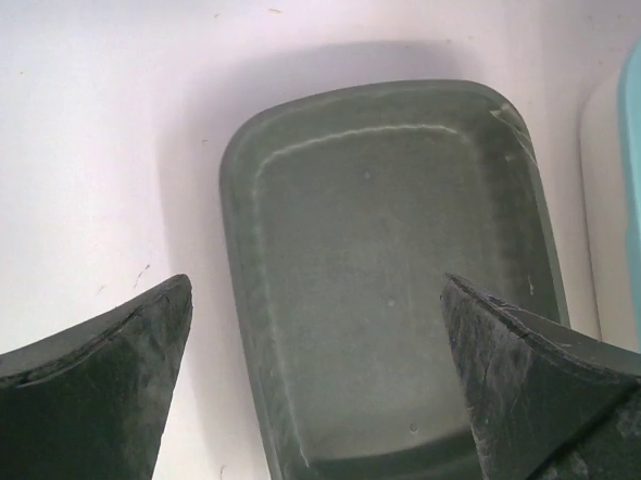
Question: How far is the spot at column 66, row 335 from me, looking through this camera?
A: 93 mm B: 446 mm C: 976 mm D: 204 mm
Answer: A

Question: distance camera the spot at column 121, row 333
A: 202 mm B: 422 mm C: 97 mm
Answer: C

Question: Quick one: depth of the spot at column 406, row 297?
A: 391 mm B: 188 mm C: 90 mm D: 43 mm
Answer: A

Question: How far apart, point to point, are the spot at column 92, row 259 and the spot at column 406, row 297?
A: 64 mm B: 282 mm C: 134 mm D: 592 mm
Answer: B

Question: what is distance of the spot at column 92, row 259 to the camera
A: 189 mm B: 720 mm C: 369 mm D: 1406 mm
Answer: C

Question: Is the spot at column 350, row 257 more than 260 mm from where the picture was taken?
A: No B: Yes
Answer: B

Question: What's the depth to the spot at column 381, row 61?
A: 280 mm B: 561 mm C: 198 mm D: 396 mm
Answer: D

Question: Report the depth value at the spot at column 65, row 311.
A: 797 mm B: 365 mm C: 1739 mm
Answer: B

